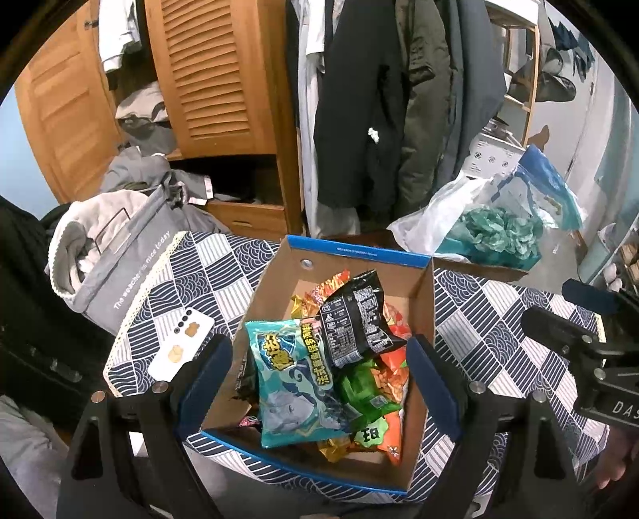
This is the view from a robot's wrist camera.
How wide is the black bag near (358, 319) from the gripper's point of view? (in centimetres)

about 7.3 centimetres

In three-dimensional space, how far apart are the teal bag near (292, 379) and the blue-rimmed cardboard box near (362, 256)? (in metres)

about 0.201 metres

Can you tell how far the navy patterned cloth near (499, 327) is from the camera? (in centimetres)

about 36.1 centimetres

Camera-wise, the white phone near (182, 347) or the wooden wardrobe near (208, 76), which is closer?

the white phone

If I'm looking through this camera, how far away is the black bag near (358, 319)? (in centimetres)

about 25.8 centimetres

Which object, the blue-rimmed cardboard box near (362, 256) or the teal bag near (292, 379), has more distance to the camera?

the blue-rimmed cardboard box

